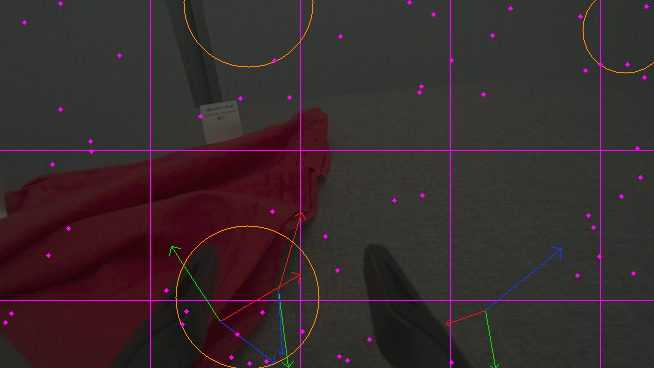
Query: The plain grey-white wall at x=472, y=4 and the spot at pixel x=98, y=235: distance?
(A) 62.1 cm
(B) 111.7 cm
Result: (A) 62.1 cm
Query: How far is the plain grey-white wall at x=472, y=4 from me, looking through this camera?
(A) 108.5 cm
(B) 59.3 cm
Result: (B) 59.3 cm
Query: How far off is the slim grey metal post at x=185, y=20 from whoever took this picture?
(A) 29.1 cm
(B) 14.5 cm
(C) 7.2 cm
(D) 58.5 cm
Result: (D) 58.5 cm
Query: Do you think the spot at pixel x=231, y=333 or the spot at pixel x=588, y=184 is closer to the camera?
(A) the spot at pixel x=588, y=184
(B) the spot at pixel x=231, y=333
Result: (B) the spot at pixel x=231, y=333
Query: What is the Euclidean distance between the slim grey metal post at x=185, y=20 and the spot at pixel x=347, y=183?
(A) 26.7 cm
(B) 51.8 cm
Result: (B) 51.8 cm
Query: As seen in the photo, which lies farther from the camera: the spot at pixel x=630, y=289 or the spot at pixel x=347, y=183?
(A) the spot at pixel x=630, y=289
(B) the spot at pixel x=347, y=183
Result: (B) the spot at pixel x=347, y=183
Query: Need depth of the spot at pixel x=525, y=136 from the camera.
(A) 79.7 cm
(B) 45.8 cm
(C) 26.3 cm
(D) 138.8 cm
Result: (C) 26.3 cm
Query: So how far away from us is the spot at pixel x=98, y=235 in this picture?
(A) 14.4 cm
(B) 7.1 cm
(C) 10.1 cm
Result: (A) 14.4 cm
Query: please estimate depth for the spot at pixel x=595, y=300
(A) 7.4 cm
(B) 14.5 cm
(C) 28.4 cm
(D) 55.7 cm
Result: (B) 14.5 cm
